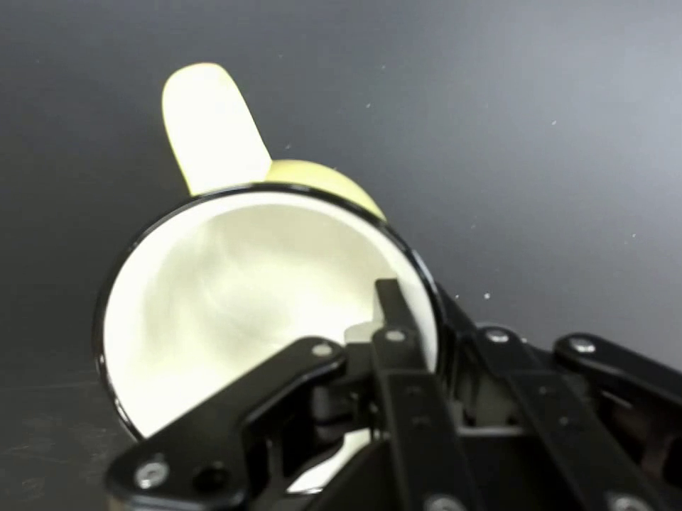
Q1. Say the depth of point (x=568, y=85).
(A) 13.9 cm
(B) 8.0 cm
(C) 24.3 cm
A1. (C)

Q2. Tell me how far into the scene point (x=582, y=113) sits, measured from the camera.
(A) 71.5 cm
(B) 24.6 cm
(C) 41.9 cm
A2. (B)

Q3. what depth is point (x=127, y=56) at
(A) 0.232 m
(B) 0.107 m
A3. (A)

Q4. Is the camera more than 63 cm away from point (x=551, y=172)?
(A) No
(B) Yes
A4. (A)

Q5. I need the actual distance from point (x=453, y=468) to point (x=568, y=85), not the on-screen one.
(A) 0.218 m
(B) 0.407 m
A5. (A)

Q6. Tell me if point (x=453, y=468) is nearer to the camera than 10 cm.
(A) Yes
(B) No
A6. (A)

